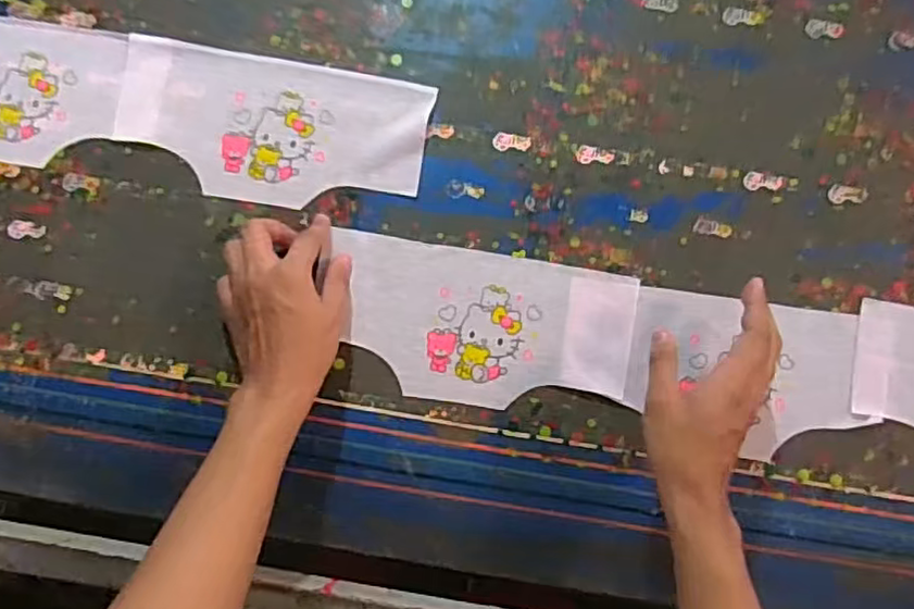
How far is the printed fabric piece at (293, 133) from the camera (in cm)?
62.9
